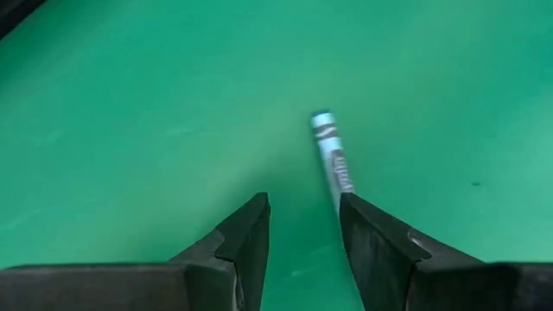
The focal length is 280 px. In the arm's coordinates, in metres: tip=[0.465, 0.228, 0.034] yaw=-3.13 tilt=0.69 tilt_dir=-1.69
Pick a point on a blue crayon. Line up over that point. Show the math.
Blue crayon: at (333, 161)
Where the gripper would land: (297, 213)
Offset right in the picture: about 0.016 m
Offset up in the picture: about 0.022 m
Picture right, in the arm's axes = (cos(yaw), sin(yaw)) = (cos(-3.13), sin(-3.13)) = (-1.000, -0.012)
Picture up, in the arm's axes = (-sin(yaw), cos(yaw)) = (0.012, -1.000)
Move = offset right * picture right + offset up * picture up = 0.016 * (-1.000, -0.012) + 0.022 * (0.012, -1.000) = (-0.016, -0.022) m
Target = tip + move = (0.465, 0.228) + (-0.016, -0.022) = (0.449, 0.206) m
Distance to move = sqrt((-0.016)^2 + (-0.022)^2) = 0.027 m
Lined up before moving (within 0.02 m)? 0.027 >= 0.02, so no
